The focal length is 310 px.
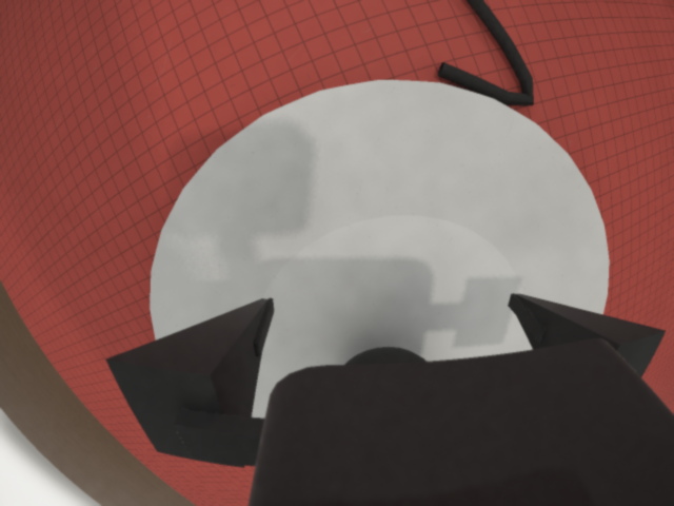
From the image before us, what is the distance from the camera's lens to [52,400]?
4.673 feet

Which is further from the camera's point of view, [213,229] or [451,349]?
[451,349]

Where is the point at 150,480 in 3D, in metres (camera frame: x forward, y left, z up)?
(1.682, 1.446, -1.756)

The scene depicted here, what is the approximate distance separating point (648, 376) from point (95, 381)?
50.5cm

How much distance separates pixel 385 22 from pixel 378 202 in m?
0.078

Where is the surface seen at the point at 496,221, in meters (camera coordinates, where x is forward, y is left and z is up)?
(0.129, -0.072, 0.014)

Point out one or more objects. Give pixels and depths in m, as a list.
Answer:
- plate [381,229]: 0.134 m

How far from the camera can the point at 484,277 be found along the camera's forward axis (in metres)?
0.142

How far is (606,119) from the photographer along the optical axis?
0.113 metres

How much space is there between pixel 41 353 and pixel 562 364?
2.280 m

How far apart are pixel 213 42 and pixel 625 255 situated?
0.839ft

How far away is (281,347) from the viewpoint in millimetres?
159

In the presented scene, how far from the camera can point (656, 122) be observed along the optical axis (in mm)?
108

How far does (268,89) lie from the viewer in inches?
4.62

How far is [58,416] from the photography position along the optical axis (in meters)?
1.504

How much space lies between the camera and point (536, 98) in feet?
0.372

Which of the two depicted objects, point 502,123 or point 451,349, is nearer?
point 502,123
